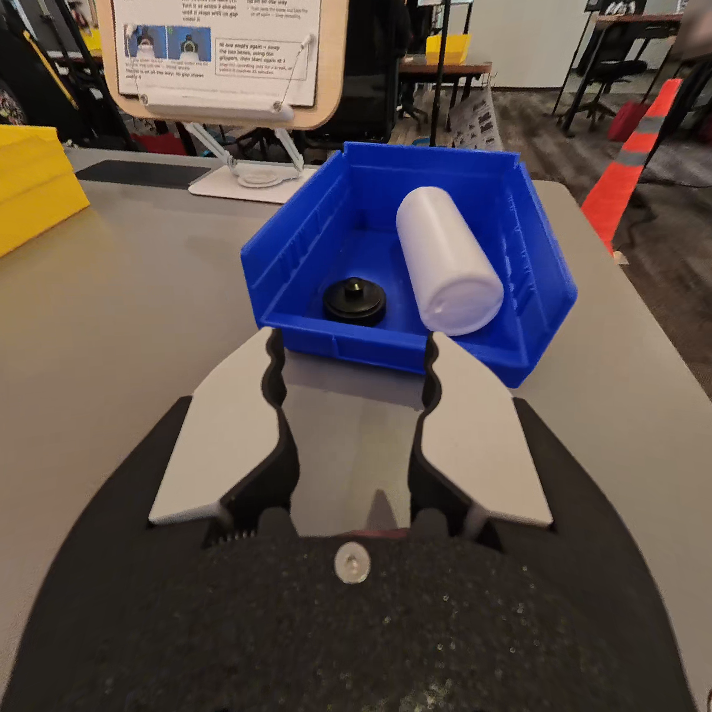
Query: How much distance separates the camera from pixel column 197, row 380? [inches]
Result: Around 10.1 inches.
Query: Is it the case that the lid at pixel column 354, row 302 is closer to the camera than the document stand at pixel column 246, row 177? Answer yes or no.
Result: Yes.
Query: Could you estimate how far pixel column 96, row 158 is from the camera? [inches]
Result: Around 26.1 inches.
Query: Of pixel column 689, row 460 and pixel column 4, row 545, which one is farther from the camera?
Result: Pixel column 689, row 460.
Query: From the camera's viewpoint, is pixel column 211, row 438 closer in than pixel column 297, row 598? Answer yes or no.
Result: No.
Query: Is the camera more than 5 inches away from pixel column 278, row 440? Answer yes or no.
Result: No.
Query: how far apart the document stand at pixel column 246, row 177 and the lid at pixel column 354, row 302
[inches]
Result: Around 17.0 inches.
